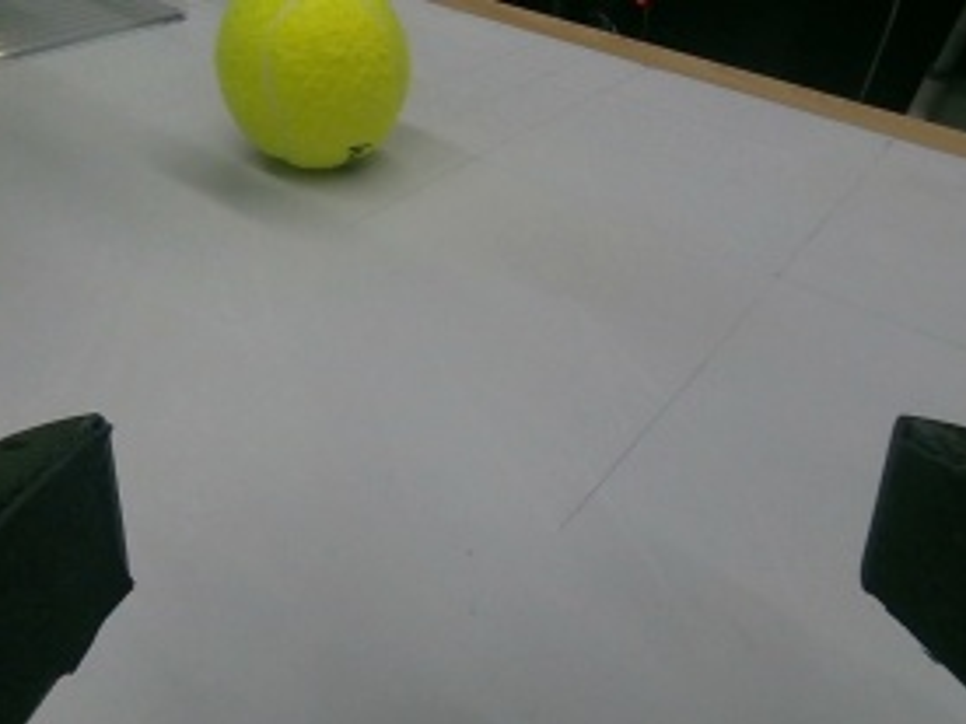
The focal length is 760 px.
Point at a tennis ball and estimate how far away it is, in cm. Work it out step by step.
Location: (309, 54)
Opposite edges: (222, 83), (407, 83)
Span in the image = 407 - 222 = 185 px
True span ≈ 6.1 cm
Distance from the camera = focal length · true span / span in the image = 760 · 6.1 / 185 = 25.1 cm
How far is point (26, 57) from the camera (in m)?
0.339
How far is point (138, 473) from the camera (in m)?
0.166
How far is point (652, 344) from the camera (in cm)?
21.0
